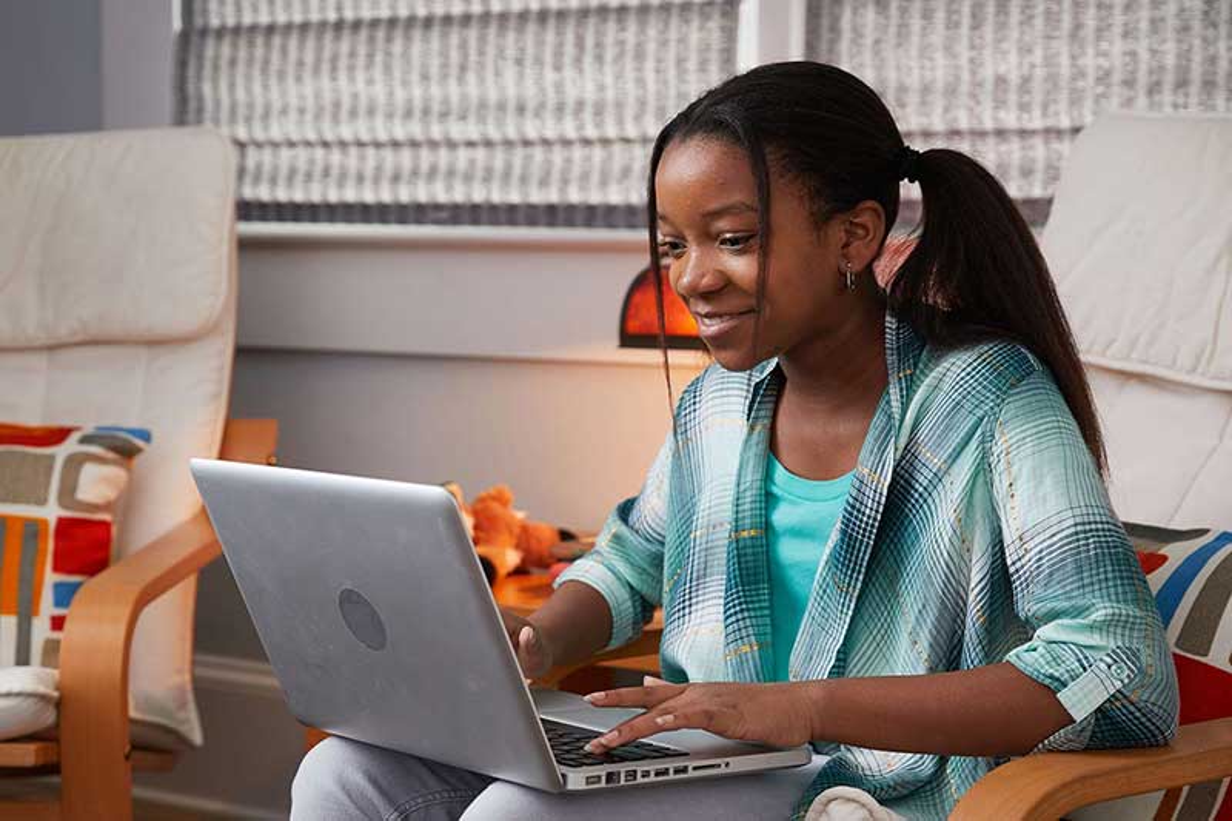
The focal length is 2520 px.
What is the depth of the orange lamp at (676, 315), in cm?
268.9
